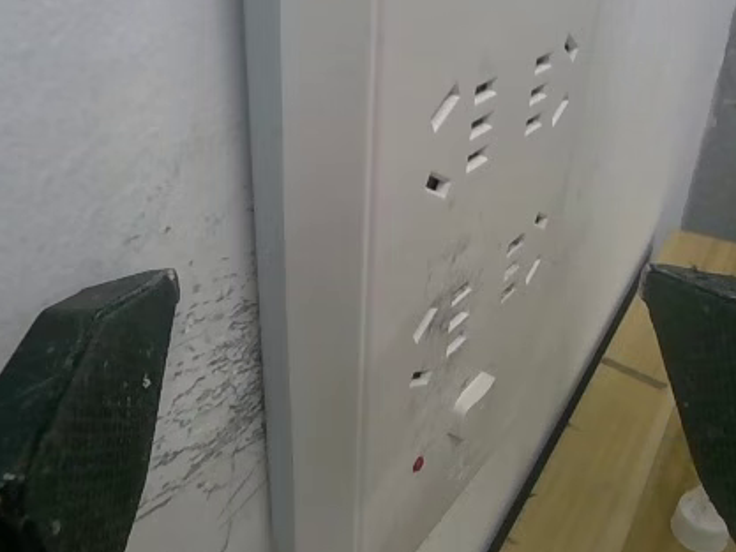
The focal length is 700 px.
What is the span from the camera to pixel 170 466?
0.120 meters

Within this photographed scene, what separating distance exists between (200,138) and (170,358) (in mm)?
36

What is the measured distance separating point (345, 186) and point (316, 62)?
0.018 metres

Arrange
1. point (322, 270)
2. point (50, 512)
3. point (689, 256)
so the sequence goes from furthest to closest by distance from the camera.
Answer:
point (689, 256) → point (322, 270) → point (50, 512)

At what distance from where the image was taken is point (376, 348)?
0.119 m

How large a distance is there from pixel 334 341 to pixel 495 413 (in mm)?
80

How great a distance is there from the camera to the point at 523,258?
0.163 m

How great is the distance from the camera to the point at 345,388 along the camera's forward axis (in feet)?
0.403

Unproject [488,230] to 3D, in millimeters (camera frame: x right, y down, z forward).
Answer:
(24, -9, 141)

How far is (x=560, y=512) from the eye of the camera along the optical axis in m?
0.371

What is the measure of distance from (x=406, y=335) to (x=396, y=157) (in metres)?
0.036

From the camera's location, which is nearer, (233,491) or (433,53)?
(433,53)

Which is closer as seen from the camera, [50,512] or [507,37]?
[50,512]

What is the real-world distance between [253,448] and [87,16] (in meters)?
0.090

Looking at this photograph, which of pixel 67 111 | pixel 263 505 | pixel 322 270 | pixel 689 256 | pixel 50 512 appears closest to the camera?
pixel 50 512

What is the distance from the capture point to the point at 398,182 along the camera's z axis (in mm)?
106

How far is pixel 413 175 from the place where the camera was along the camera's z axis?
0.361 ft

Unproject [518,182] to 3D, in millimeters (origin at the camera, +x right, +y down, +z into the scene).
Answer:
(31, -20, 147)

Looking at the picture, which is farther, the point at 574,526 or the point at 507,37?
the point at 574,526

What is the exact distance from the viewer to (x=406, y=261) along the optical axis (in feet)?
0.384

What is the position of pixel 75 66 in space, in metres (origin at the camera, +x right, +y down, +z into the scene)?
(-0.036, -0.026, 0.084)

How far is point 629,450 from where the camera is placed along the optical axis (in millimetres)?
405

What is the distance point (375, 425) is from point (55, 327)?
0.222 feet
